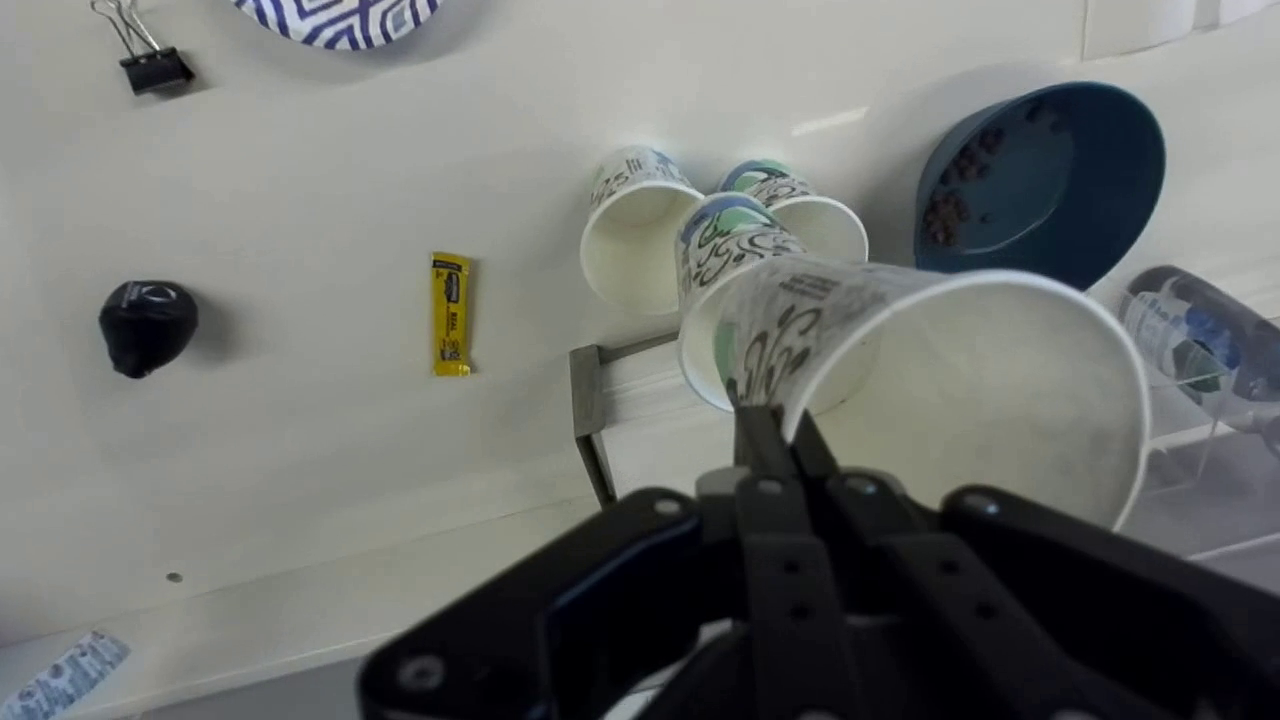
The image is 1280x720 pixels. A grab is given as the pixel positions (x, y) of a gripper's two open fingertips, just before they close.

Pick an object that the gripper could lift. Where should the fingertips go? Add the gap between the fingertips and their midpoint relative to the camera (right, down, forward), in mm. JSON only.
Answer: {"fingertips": [[93, 286], [202, 350]], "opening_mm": 77, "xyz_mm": [-350, -32, 519]}

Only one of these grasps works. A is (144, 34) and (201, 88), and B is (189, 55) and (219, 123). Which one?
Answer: A

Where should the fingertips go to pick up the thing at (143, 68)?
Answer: [[142, 30], [179, 100]]

